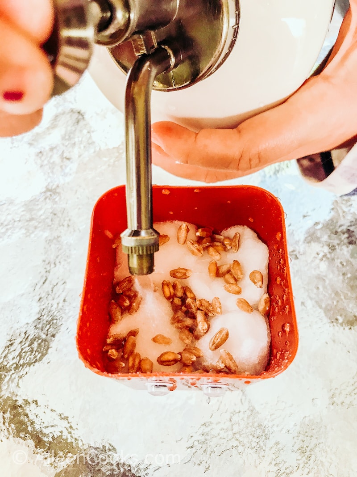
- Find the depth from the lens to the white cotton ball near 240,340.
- around 16.5 cm
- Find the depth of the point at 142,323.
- around 17.3 cm
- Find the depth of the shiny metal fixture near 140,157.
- around 9.9 cm
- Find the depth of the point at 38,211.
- around 20.4 cm
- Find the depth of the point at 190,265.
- around 18.3 cm
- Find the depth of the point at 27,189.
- around 20.7 cm
